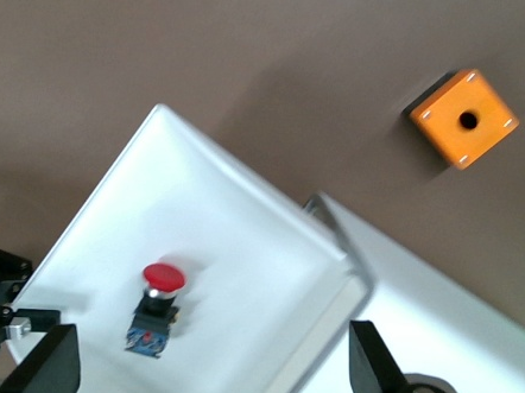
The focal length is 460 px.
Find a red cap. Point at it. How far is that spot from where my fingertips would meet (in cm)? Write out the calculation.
Where the fingertips would meet: pixel (213, 330), depth ≈ 16.4 cm
Red cap: pixel (163, 277), depth ≈ 41.2 cm
Ahead = object depth − fingertip depth = 41.2 − 16.4 = 24.8 cm
Right of the fingertips ≈ -6.1 cm
Down from the fingertips ≈ 4.2 cm
Distance = √(ahead² + right² + down²) = √(24.8² + (-6.1)² + 4.2²) = 25.9 cm
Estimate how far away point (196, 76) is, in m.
0.54
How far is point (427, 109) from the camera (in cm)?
47.9
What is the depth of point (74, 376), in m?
0.15
